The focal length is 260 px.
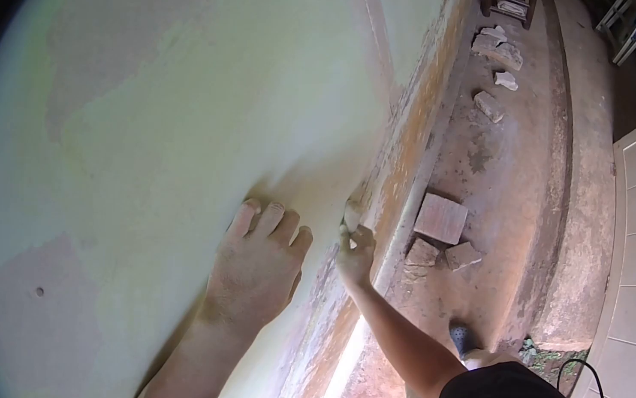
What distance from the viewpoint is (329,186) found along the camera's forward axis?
0.449 meters

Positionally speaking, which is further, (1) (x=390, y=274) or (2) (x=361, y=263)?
(1) (x=390, y=274)

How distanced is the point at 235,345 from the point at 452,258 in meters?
1.144

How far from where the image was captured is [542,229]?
1.044m

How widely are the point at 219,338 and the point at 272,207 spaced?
0.137m

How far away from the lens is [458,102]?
138.6cm

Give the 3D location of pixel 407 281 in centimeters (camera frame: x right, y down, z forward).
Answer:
(43.8, 40.3, 119.5)

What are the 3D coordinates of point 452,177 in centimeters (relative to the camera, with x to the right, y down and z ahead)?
(71.5, -12.8, 128.0)

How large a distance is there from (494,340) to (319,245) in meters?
1.150

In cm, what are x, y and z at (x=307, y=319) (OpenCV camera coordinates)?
(-2.9, 26.7, 54.6)

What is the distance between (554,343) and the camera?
0.799 m

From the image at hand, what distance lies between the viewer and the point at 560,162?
3.667 ft

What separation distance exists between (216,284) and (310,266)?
0.919 feet

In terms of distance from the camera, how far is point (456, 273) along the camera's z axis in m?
1.132

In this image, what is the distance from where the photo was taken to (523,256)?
1.027 meters

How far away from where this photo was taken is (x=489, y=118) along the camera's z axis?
129.1cm

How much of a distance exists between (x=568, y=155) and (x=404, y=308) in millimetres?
1419

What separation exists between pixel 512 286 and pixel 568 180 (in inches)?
29.82

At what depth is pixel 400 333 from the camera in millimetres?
375
